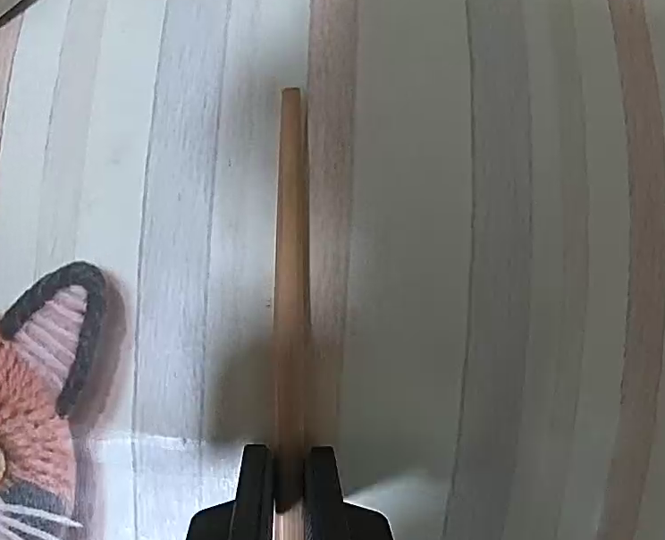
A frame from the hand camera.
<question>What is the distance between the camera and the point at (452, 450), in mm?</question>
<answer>107mm</answer>
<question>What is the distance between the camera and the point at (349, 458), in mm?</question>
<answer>107mm</answer>
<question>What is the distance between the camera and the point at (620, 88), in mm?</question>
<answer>106mm</answer>
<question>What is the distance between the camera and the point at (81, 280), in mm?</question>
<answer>111mm</answer>
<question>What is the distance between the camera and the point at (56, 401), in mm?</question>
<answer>111mm</answer>
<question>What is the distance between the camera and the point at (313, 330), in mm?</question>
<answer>108mm</answer>
